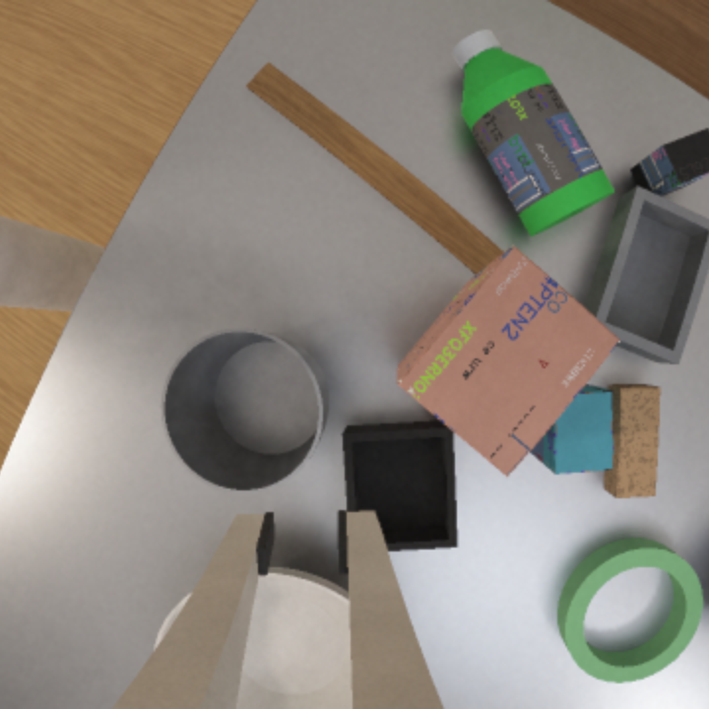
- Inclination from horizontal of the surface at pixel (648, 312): 0 degrees
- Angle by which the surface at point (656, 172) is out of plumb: 0 degrees
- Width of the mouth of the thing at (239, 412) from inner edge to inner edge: 85 millimetres
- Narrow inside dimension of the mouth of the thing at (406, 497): 56 millimetres
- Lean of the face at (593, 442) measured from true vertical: 90 degrees
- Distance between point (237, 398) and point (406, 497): 128 millimetres
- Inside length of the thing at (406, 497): 64 millimetres
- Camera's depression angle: 86 degrees
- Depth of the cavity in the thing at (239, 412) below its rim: 82 millimetres
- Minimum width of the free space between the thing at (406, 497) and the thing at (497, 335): 5 millimetres
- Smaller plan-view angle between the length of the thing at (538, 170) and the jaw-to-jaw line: 64 degrees
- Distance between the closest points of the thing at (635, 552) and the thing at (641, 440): 36 millimetres
